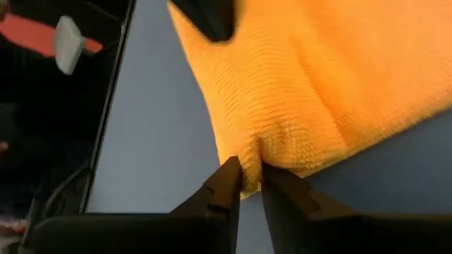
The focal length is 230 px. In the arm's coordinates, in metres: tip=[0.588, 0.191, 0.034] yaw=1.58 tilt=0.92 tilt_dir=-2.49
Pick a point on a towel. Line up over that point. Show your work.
Towel: at (318, 77)
Spot straight below the gripper: (265, 170)
Offset right in the picture ≈ 0.036 m
Offset up in the picture ≈ 0.039 m
Picture right, in the arm's axes = (cos(yaw), sin(yaw)) = (cos(1.58), sin(1.58)) = (-0.009, 1.000)
Picture up, in the arm's axes = (-sin(yaw), cos(yaw)) = (-1.000, -0.009)
Move = offset right * picture right + offset up * picture up = 0.036 * (-0.009, 1.000) + 0.039 * (-1.000, -0.009) = (-0.039, 0.036) m
Target = tip + move = (0.588, 0.191) + (-0.039, 0.036) = (0.549, 0.227) m
Length of the move = sqrt((-0.039)^2 + 0.036^2) = 0.053 m
Lined up to begin with (within 0.02 m)? 0.053 >= 0.02, so no
